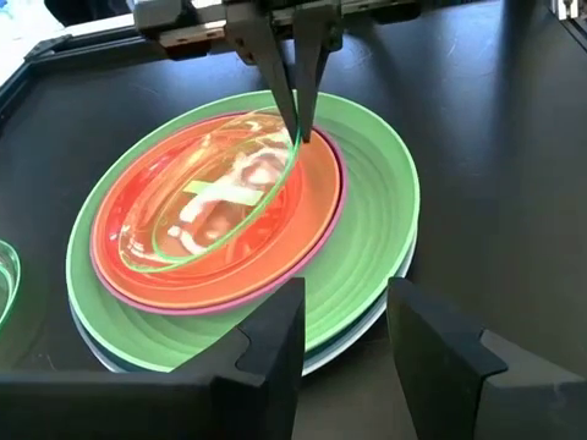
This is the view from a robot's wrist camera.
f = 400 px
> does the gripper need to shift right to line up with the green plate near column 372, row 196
yes
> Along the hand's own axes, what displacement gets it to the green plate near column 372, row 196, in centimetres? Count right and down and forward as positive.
(3.6, 2.4, 18.2)
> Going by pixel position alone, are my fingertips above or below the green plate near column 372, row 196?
below
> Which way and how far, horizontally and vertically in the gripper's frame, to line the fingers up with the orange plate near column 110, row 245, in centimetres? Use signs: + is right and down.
(-15.4, 5.7)
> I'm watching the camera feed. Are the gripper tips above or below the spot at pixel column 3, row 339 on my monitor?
above
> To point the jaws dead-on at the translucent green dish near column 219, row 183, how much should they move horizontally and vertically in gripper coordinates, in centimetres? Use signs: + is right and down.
(-8.1, 2.2)
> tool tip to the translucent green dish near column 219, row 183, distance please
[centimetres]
22.4
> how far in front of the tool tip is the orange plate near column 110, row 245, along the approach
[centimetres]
16.6
